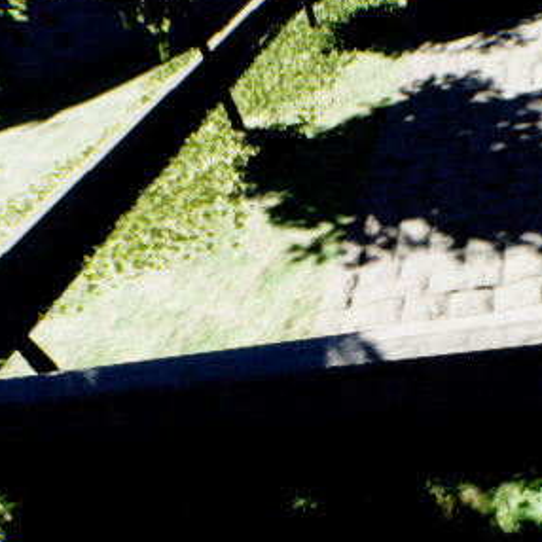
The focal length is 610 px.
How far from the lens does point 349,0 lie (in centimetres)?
1837

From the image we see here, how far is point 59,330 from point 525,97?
711 centimetres

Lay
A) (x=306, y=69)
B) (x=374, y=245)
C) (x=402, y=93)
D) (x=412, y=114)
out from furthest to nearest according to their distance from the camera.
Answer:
1. (x=306, y=69)
2. (x=402, y=93)
3. (x=412, y=114)
4. (x=374, y=245)

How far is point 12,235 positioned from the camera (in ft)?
31.7

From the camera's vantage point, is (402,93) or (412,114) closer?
(412,114)

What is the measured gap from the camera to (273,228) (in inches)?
330

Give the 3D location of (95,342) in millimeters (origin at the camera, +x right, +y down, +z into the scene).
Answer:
(-2128, 937, 7689)

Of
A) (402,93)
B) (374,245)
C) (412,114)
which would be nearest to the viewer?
(374,245)

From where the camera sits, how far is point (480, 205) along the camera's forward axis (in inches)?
267

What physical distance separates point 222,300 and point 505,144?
402cm

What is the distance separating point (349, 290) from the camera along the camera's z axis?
6384mm

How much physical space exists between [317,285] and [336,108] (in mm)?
5627

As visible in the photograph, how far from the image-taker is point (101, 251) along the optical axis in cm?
1002

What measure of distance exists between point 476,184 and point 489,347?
389cm

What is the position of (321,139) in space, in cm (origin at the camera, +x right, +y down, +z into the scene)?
(89, -206, 1050)

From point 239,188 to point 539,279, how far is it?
5.63m

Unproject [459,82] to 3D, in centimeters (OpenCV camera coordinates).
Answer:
(307, -292, 1016)

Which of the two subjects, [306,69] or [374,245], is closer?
[374,245]

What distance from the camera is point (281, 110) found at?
12.7 meters

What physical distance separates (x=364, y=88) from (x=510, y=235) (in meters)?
6.49

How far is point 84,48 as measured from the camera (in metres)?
26.3

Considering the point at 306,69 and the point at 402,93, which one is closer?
the point at 402,93

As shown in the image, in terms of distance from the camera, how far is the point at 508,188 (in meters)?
6.84
